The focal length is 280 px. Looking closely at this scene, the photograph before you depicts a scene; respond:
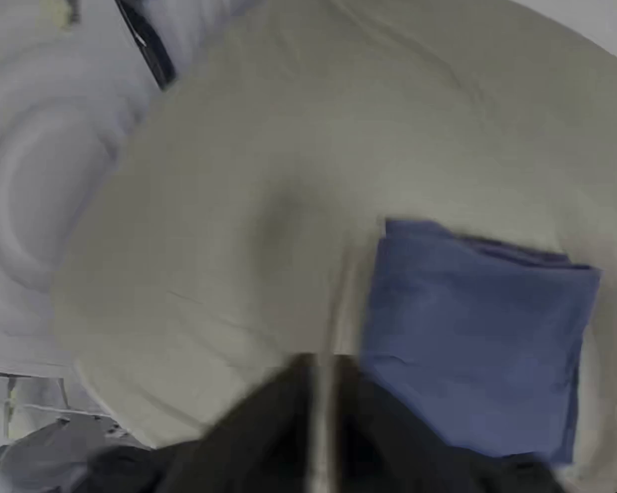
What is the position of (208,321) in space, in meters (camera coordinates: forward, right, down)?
(0.222, -0.084, 0.063)

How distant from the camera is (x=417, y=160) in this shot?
253 mm

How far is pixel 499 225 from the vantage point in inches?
8.70

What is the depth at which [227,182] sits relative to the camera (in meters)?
0.266

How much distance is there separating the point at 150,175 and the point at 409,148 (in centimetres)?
28.3

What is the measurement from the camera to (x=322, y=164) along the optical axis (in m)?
0.261

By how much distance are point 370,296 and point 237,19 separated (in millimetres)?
546

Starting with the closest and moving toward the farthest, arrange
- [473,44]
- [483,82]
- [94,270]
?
[94,270], [483,82], [473,44]

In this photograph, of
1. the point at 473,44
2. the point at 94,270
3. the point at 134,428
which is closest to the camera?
the point at 134,428

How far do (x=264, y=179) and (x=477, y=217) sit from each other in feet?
0.662

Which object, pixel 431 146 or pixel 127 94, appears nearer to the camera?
pixel 431 146

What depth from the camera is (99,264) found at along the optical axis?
10.00 inches

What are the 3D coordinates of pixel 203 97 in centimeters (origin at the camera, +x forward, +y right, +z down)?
(32.1, -13.9, -19.3)

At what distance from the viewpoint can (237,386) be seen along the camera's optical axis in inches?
8.03

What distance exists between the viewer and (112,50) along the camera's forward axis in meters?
0.278

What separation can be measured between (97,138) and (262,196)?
0.301 meters

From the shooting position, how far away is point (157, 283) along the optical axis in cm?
23.9

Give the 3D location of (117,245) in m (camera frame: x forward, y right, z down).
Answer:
(0.259, -0.204, 0.000)

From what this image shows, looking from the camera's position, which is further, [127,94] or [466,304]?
[127,94]

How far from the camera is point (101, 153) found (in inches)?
13.37

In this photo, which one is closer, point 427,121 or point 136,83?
point 427,121

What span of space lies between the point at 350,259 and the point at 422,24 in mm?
453

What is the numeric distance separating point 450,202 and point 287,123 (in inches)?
7.27
